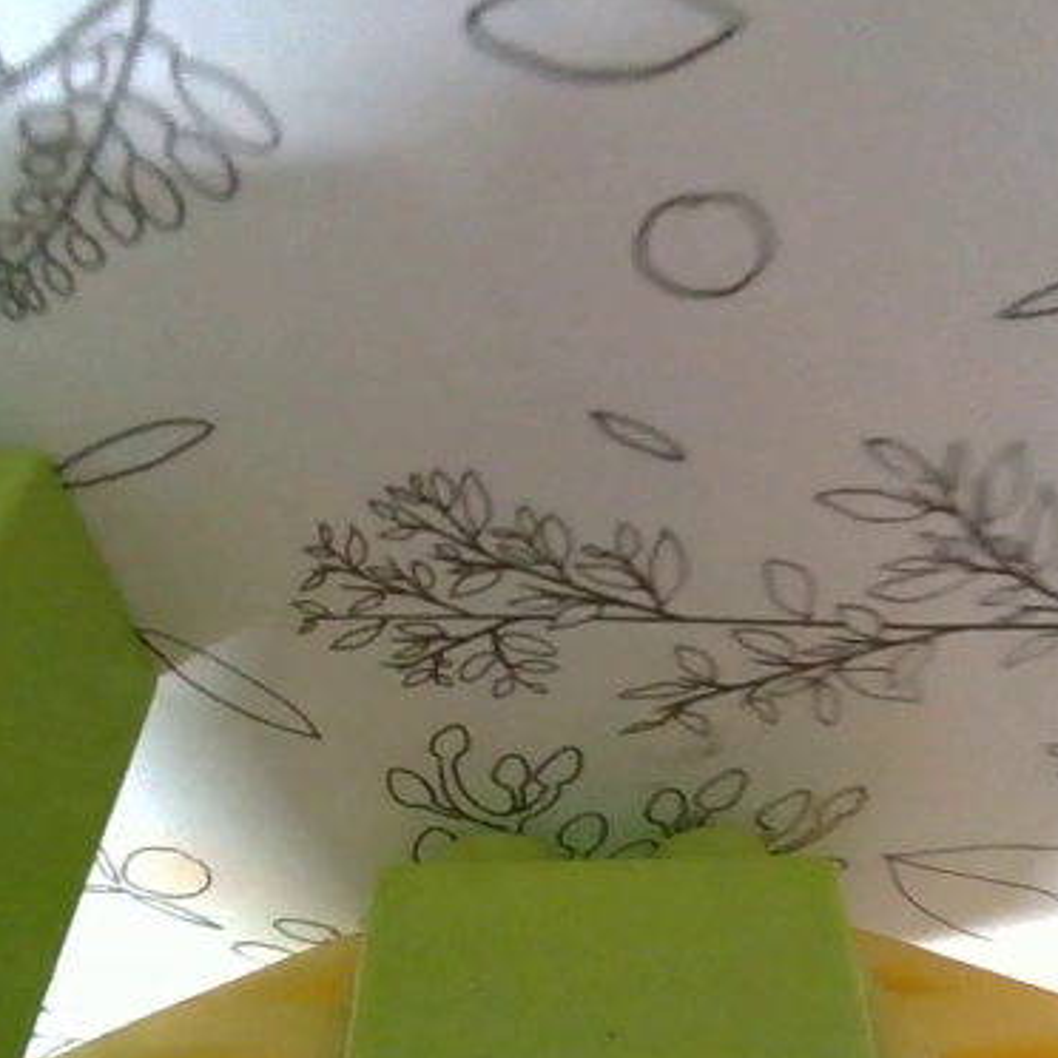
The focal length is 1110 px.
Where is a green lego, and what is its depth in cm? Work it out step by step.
Location: (604, 1048)
Opposite edges: (348, 1036), (871, 1036)
Apparent span = 871 − 348 = 523 px
True span ≈ 3.2 cm
Distance = focal length × true span / apparent span = 1110 × 3.2 / 523 = 6.8 cm
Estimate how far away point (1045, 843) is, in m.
0.087
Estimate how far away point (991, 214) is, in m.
0.053
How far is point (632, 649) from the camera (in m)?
0.072
